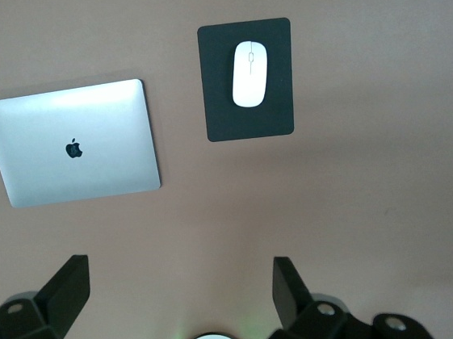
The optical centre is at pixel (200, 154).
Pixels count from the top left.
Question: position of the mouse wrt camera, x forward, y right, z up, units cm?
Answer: (53.6, 8.6, 16.6)

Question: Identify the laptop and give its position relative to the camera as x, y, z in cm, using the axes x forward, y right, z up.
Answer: (59.4, -24.2, 1.8)

